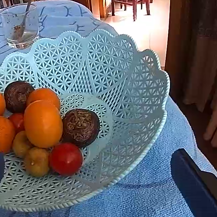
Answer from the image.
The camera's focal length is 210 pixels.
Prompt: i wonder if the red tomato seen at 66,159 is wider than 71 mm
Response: nope

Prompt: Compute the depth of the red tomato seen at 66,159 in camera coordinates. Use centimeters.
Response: around 16.7 cm

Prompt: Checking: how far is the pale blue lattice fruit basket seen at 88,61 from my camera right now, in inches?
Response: around 10.1 in

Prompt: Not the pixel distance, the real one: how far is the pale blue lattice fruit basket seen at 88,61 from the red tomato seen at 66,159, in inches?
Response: around 5.2 in

